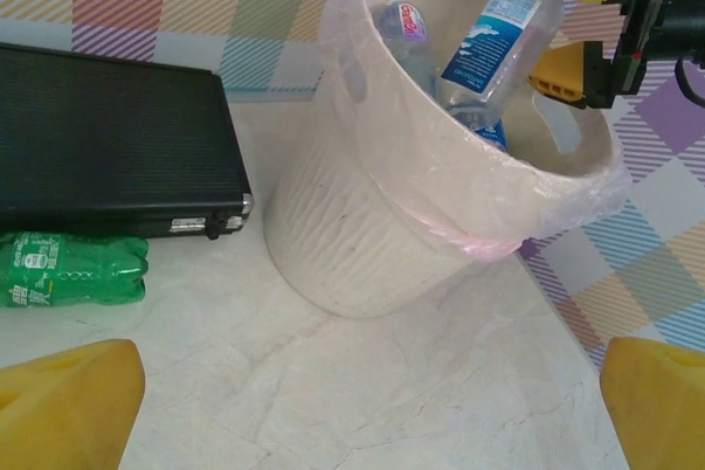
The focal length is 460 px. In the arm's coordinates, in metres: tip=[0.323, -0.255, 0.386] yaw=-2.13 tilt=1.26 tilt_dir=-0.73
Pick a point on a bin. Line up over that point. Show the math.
Bin: pixel (351, 225)
Where the gripper would land: below the image
Error right in the image ≈ 0.087 m
Error up in the image ≈ 0.215 m
Image right, in the arm's axes = (cos(yaw), sin(yaw)) = (cos(-2.13), sin(-2.13)) = (-0.531, -0.848)
Image up, in the arm's axes = (-sin(yaw), cos(yaw)) = (0.848, -0.531)
Move = error right × image right + error up × image up = 0.087 × (-0.531, -0.848) + 0.215 × (0.848, -0.531) = (0.136, -0.188) m
Target = tip + move = (0.323, -0.255) + (0.136, -0.188) = (0.459, -0.443) m
Length of the move = √(0.136² + (-0.188)²) = 0.232 m
Lined up already (within 0.02 m)? 0.232 ≥ 0.02, so no
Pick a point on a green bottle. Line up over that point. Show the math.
Green bottle: pixel (70, 271)
Where the gripper would land: below the image
Error right in the image ≈ -0.110 m
Error up in the image ≈ 0.166 m
Image right, in the arm's axes = (cos(yaw), sin(yaw)) = (cos(-2.13), sin(-2.13)) = (-0.531, -0.848)
Image up, in the arm's axes = (-sin(yaw), cos(yaw)) = (0.848, -0.531)
Move = error right × image right + error up × image up = -0.110 × (-0.531, -0.848) + 0.166 × (0.848, -0.531) = (0.199, 0.005) m
Target = tip + move = (0.323, -0.255) + (0.199, 0.005) = (0.522, -0.250) m
Length of the move = √(0.199² + 0.005²) = 0.199 m
Lined up already (within 0.02 m)? 0.199 ≥ 0.02, so no
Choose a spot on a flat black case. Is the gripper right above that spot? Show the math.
Flat black case: pixel (105, 154)
Where the gripper would land: below the image
Error right in the image ≈ -0.128 m
Error up in the image ≈ 0.281 m
Image right, in the arm's axes = (cos(yaw), sin(yaw)) = (cos(-2.13), sin(-2.13)) = (-0.531, -0.848)
Image up, in the arm's axes = (-sin(yaw), cos(yaw)) = (0.848, -0.531)
Move = error right × image right + error up × image up = -0.128 × (-0.531, -0.848) + 0.281 × (0.848, -0.531) = (0.306, -0.041) m
Target = tip + move = (0.323, -0.255) + (0.306, -0.041) = (0.629, -0.296) m
Length of the move = √(0.306² + (-0.041)²) = 0.309 m
Lined up (within 0.02 m)? 0.309 ≥ 0.02, so no
